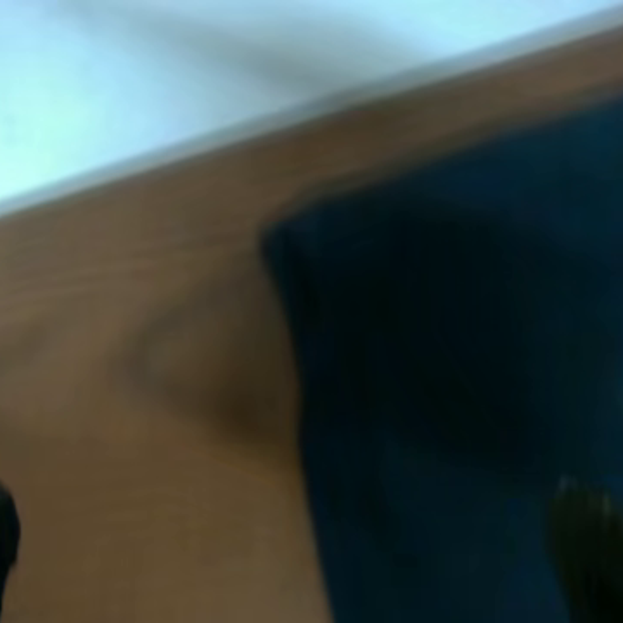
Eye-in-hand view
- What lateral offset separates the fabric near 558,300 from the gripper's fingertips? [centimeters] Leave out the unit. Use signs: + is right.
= 10.7
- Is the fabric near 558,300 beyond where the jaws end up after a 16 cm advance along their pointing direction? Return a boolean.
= false
